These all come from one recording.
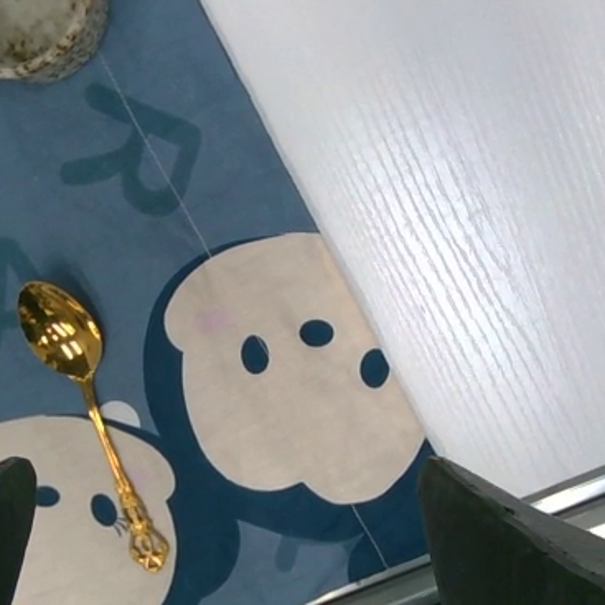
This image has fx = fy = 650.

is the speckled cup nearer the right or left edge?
left
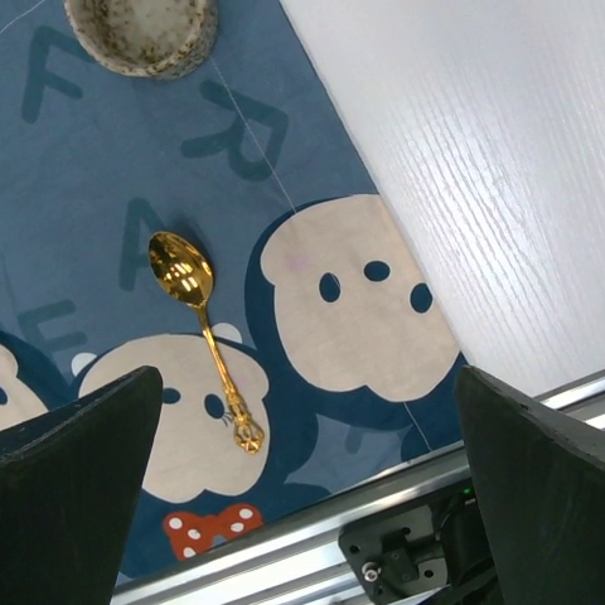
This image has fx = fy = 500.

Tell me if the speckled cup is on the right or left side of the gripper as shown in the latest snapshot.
left
